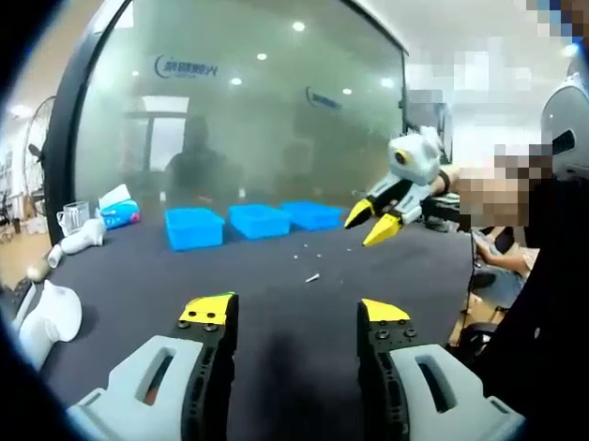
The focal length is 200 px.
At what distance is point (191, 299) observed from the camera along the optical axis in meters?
0.21

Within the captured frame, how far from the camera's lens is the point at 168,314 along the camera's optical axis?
6.74 inches

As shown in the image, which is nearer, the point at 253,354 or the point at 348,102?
the point at 253,354

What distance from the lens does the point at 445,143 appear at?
106.2cm

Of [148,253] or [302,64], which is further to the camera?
[302,64]

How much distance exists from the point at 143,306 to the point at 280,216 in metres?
0.36

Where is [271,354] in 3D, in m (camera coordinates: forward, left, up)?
(0.148, 0.021, -0.120)

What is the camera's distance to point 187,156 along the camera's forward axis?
0.57 meters

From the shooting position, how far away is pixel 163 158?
0.52 metres

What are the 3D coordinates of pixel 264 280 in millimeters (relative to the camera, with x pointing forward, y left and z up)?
(277, 43, -87)

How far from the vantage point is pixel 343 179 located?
1007mm

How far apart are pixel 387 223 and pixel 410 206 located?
4.4 centimetres

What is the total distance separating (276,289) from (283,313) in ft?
0.17

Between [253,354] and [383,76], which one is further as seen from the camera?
[383,76]

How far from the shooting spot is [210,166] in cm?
62.6

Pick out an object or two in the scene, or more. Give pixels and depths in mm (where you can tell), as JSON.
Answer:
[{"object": "bins", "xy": [259, 220], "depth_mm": 440}, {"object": "tissue pack", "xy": [116, 211]}]

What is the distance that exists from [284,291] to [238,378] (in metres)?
0.14

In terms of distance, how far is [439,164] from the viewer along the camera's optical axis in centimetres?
23.4
